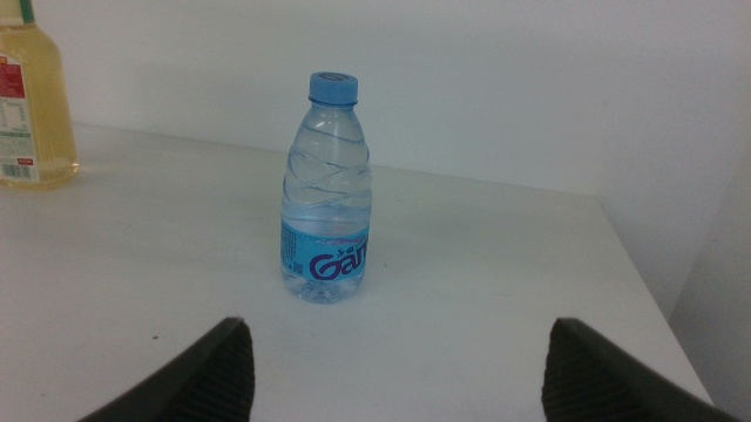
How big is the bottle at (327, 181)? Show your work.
Actual span ≈ 17.0 cm
Opposite edges: (320, 303), (334, 73)
Apparent span = √((334 − 320)² + (303 − 73)²) = 230 px
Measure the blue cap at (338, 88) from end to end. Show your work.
Actual span ≈ 3.1 cm
Opposite edges: (310, 87), (357, 90)
Apparent span = √((357 − 310)² + (90 − 87)²) = 47 px
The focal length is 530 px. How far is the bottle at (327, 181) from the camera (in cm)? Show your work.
Distance from the camera = focal length × actual span / apparent span = 530 × 17.0 / 230 = 39.2 cm
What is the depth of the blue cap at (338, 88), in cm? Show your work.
Distance from the camera = focal length × actual span / apparent span = 530 × 3.1 / 47 = 35.0 cm
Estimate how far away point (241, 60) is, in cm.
62.8
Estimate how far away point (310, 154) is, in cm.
36.0
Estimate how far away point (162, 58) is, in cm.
63.5
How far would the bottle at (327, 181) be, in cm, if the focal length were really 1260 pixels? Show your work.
Distance from the camera = focal length × actual span / apparent span = 1260 × 17.0 / 230 = 93.1 cm
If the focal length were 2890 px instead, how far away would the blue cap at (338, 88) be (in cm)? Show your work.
Distance from the camera = focal length × actual span / apparent span = 2890 × 3.1 / 47 = 190.6 cm
